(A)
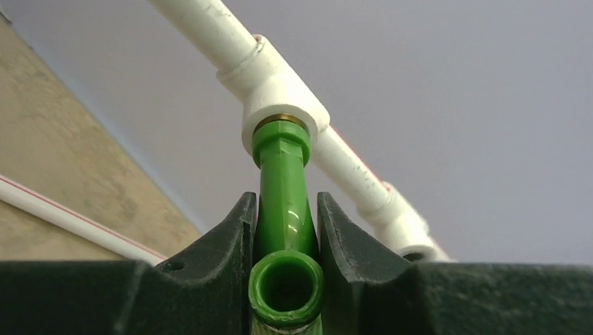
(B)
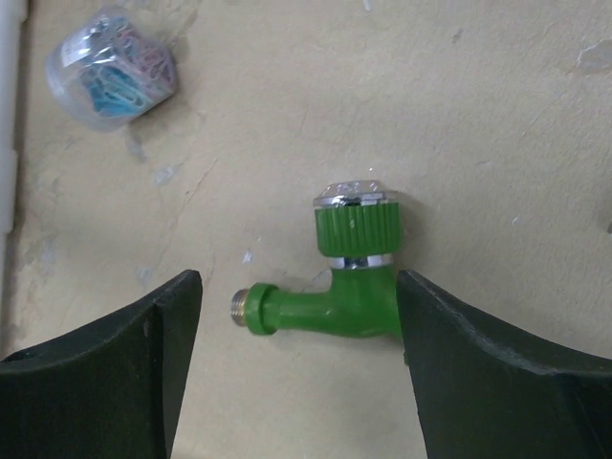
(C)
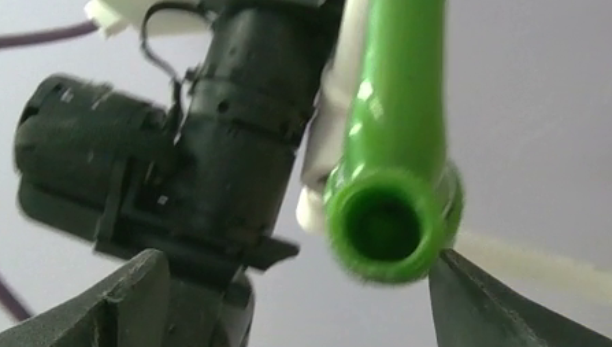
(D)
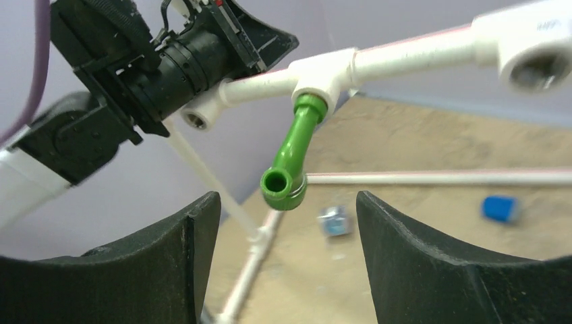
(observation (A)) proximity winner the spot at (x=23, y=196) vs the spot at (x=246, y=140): The spot at (x=246, y=140)
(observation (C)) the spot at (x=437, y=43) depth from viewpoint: 13.4 cm
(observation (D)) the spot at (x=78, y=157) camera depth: 25.3 cm
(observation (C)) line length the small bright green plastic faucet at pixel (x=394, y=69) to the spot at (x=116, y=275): 7.3 cm
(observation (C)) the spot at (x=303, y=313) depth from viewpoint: 61.6 cm
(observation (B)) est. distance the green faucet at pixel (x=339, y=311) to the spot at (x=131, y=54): 19.2 cm
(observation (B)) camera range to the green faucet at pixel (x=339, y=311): 18.5 cm
